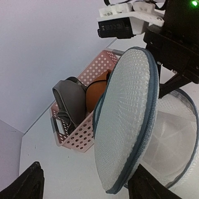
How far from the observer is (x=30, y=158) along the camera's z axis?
54.2 centimetres

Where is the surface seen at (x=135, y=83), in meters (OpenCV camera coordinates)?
(0.024, -0.011, 0.091)

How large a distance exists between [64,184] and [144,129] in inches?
14.49

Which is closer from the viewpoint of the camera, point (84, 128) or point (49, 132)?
point (84, 128)

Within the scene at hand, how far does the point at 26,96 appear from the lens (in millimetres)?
697

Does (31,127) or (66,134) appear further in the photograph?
(31,127)

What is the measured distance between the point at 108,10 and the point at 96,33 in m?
0.556

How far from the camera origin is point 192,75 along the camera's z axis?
4.25 inches

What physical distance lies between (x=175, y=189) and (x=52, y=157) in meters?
0.395

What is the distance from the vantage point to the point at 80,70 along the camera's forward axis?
2.402ft

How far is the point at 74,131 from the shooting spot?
0.314 metres

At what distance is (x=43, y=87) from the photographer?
0.707 meters

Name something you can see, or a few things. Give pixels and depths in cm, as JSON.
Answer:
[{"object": "grey cloth", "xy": [70, 99], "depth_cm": 38.0}]

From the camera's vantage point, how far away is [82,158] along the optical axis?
0.363 metres

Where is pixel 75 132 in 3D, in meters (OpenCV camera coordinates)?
(-0.056, 0.078, 0.321)

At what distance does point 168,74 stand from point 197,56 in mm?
260

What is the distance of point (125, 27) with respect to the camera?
15.2 centimetres

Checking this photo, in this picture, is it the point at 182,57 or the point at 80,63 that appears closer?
the point at 182,57
